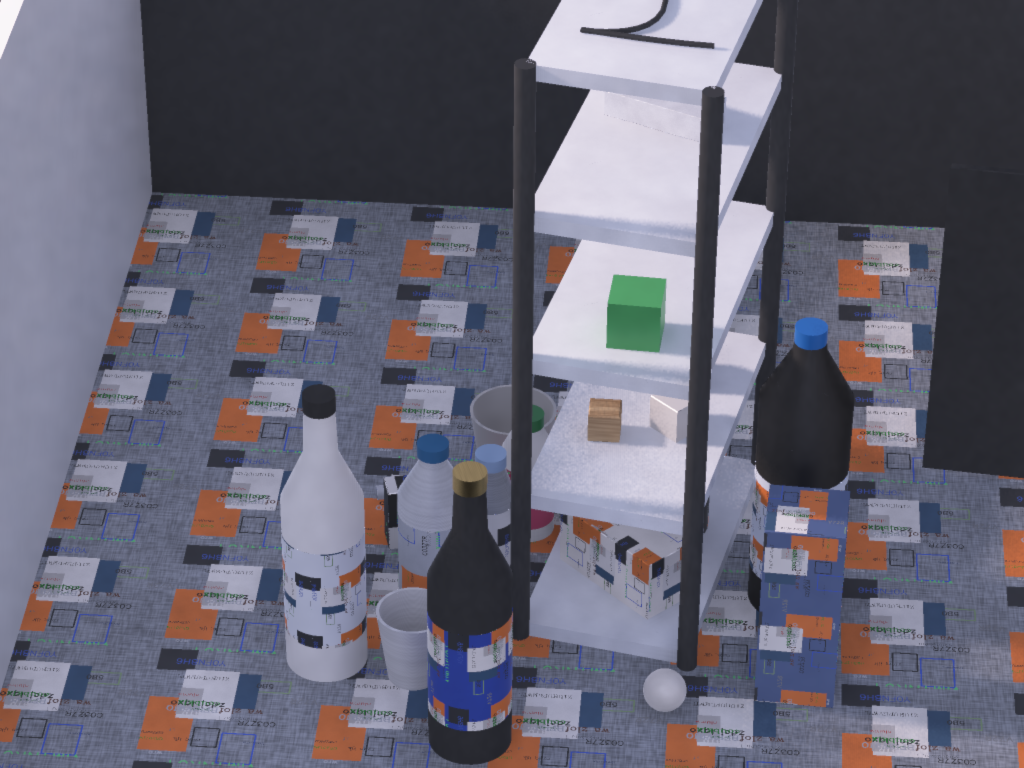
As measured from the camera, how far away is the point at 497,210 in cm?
384.9

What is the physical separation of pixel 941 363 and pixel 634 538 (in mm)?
332

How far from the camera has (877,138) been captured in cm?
376.5

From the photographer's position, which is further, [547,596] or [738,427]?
[738,427]

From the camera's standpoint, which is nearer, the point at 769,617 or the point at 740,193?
the point at 769,617

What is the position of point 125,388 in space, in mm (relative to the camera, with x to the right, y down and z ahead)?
(-403, 5, 3559)

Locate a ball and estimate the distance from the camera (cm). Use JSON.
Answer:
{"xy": [664, 690], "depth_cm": 311.7}

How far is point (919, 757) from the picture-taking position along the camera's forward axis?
309.3 centimetres

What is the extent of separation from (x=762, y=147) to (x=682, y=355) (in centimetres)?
77.3

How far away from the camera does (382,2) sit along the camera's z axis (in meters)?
3.71

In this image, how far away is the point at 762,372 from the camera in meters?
3.36

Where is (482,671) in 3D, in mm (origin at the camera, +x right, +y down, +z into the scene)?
(-26, 254, 3020)

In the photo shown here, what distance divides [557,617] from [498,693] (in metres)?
0.20

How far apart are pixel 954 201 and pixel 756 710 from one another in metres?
0.50

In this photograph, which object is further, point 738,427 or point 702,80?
point 738,427

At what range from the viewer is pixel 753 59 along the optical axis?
3.72 meters

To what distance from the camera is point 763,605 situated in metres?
3.09

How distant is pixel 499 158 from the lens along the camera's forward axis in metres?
3.82
